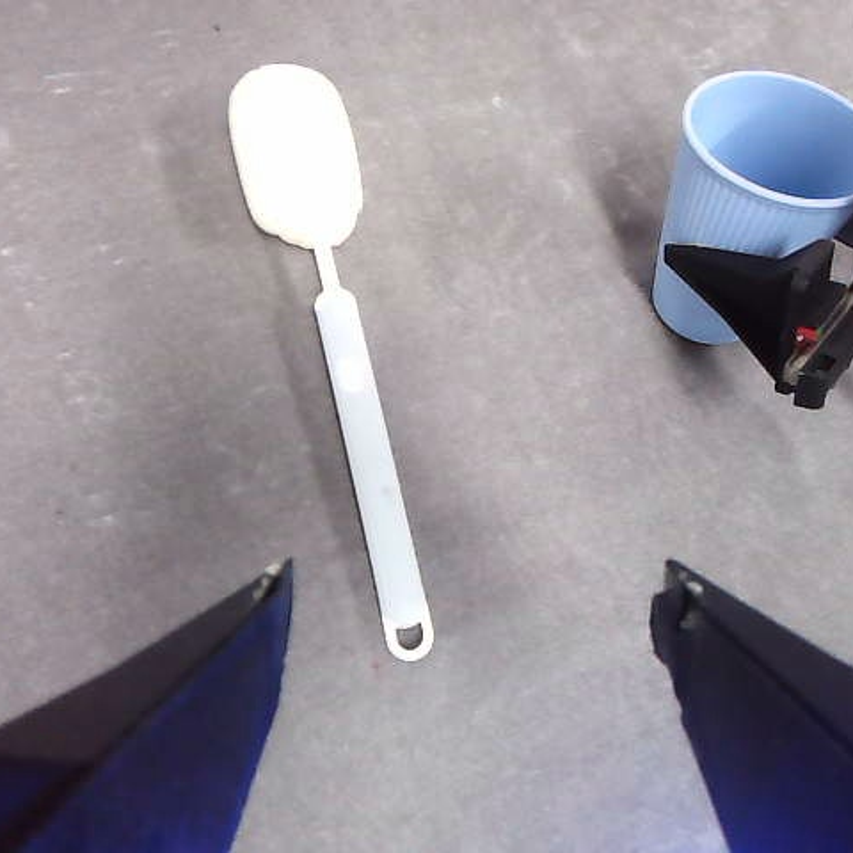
Question: If this photo were printed as a transparency, would the cup appear on the right or left when viewed face-up?
Answer: right

Question: If a scanner swept across the photo starting from its left edge, which would it reach first, the cup or the handle?
Answer: the handle

